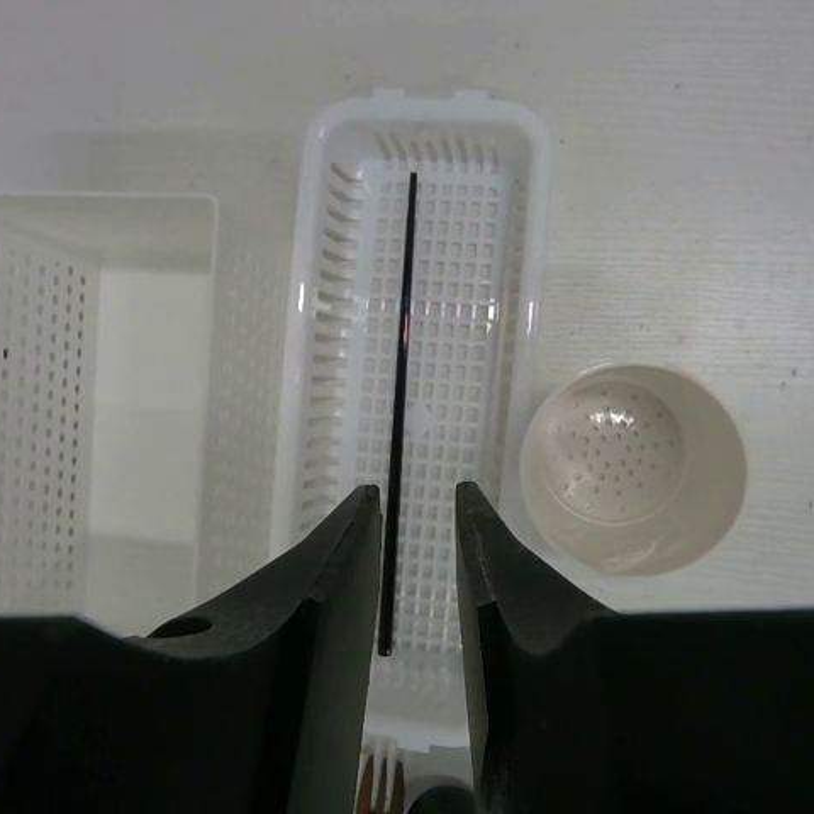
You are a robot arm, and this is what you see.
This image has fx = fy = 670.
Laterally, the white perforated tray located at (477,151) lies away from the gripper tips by 1in right.
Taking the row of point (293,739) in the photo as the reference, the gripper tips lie above it.
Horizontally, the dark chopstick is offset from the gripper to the left.
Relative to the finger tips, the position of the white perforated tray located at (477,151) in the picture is higher.
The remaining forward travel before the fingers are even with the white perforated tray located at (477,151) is 8in.
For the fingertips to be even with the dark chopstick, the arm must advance 6in.
